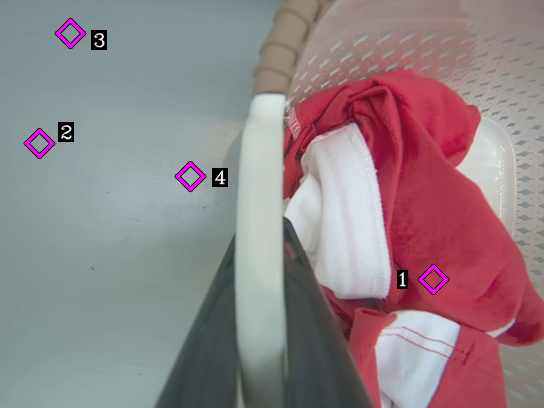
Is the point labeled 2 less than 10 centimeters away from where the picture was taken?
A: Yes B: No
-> B: No
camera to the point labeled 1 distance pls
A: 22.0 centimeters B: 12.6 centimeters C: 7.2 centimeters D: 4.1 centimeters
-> B: 12.6 centimeters
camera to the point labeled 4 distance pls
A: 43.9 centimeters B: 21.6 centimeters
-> B: 21.6 centimeters
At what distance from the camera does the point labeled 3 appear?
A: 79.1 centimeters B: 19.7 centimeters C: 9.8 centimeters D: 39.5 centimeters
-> B: 19.7 centimeters
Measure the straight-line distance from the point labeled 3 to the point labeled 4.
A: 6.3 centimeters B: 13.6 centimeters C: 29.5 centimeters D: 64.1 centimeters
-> B: 13.6 centimeters
